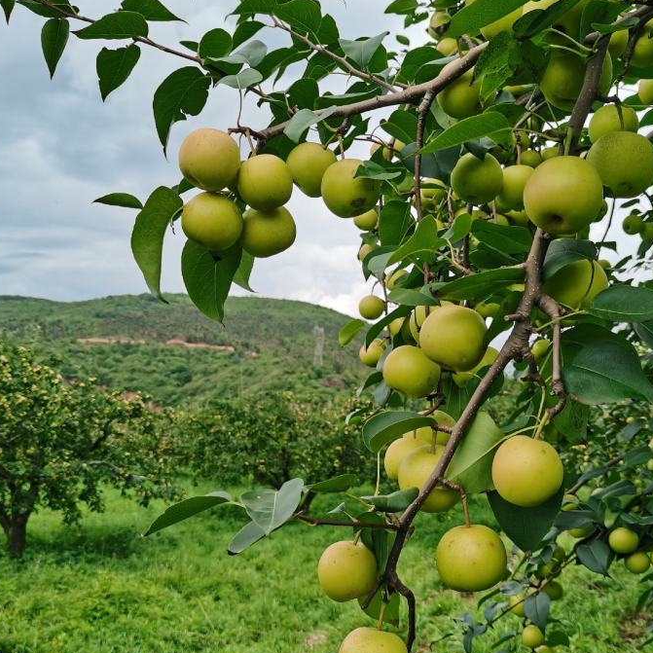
Going straight from the spot at pixel 583,285 to the green leaf at 154,234 covers 377mm.
Going straight from the spot at pixel 574,197 to the unripe pear at 563,195 covers 8mm.
Going straight from the spot at pixel 542,189 to the spot at pixel 616,355 covers 143mm.
The range from the camera to the green leaf at 154,234 is 687mm.
In this image, the depth of the unripe pear at 563,195 is roughly 610mm.
